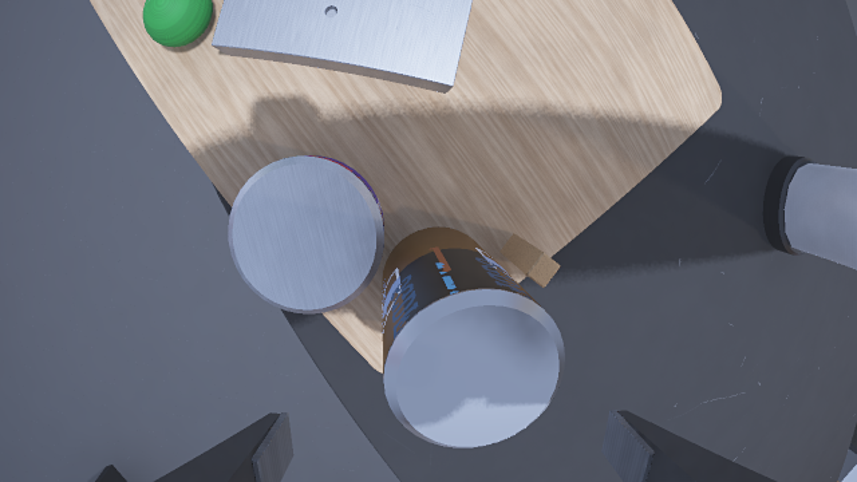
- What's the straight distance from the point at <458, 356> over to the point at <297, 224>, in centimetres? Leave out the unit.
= 11.4
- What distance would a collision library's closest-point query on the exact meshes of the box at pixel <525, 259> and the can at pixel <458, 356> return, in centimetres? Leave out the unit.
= 1.0
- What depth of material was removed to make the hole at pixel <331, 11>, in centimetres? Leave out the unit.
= 0.6
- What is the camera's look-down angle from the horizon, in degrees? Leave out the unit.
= 76
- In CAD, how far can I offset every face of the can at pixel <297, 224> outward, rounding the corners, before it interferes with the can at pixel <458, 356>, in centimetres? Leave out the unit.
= 0.5
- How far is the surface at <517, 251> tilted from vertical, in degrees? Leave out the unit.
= 0
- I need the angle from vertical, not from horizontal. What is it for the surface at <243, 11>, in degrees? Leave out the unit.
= 90
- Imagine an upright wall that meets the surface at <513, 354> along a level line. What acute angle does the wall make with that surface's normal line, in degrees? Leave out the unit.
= 0
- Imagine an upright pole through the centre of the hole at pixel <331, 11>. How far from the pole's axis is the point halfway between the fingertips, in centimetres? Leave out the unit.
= 16.2
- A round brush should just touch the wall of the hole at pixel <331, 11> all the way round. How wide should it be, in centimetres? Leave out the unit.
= 0.7
